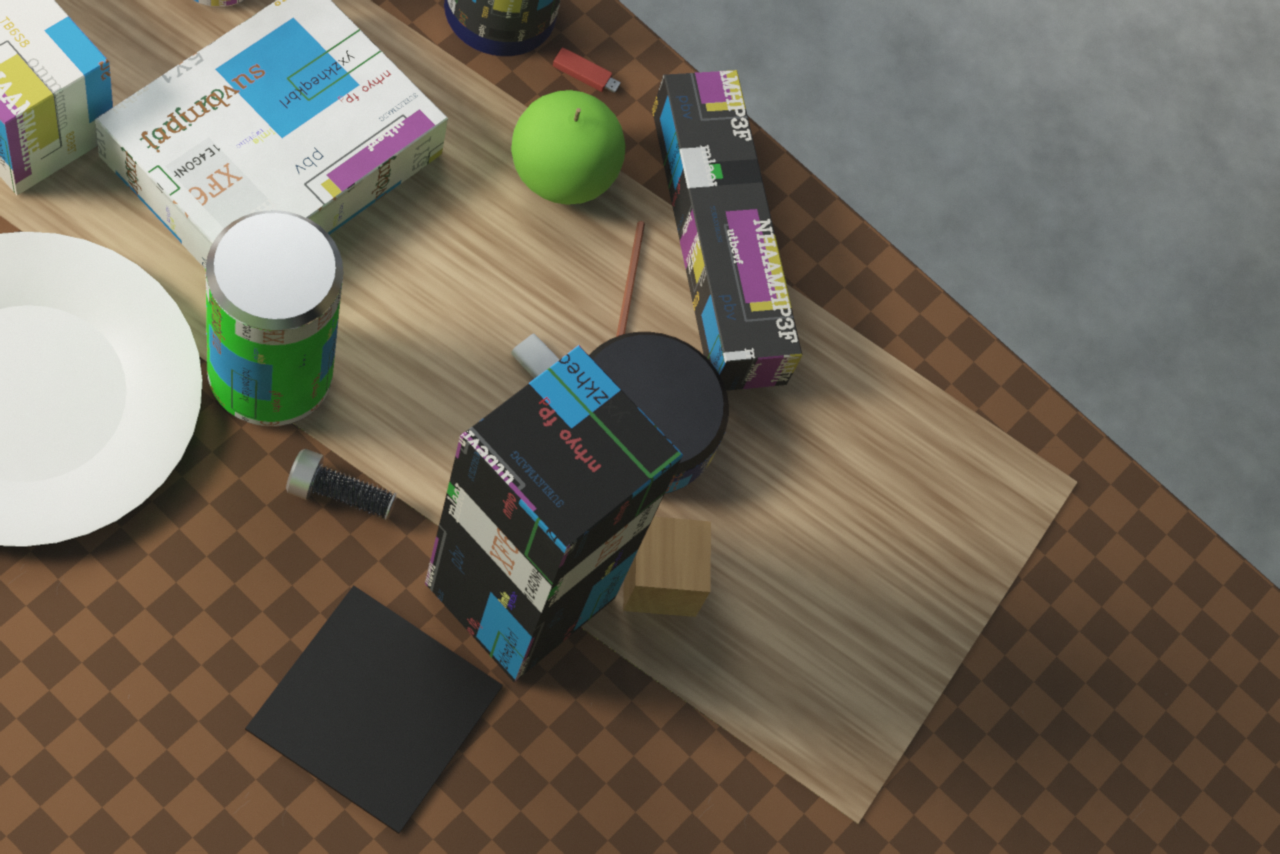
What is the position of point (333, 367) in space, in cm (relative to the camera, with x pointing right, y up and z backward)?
(-16.1, 3.1, -115.4)

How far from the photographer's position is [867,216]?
2.115m

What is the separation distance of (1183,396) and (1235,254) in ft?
0.578

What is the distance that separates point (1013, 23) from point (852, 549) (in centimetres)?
118.7

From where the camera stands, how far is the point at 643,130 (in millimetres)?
1276

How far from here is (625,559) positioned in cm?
108.2

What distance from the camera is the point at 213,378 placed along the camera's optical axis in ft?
3.737

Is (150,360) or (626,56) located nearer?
(150,360)

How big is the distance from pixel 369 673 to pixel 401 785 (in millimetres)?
60

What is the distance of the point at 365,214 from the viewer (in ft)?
4.005

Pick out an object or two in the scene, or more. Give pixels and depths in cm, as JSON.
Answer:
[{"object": "cube", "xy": [670, 569], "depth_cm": 112.2}, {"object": "plug", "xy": [585, 71], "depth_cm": 127.8}]

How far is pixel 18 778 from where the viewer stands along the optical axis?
106.3 centimetres

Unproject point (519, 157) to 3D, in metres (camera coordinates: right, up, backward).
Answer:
(-0.067, 0.149, -1.211)

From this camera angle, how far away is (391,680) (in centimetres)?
111.2

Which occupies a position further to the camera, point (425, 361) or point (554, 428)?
point (425, 361)

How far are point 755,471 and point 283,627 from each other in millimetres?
269

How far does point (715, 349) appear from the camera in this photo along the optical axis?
119.4 cm
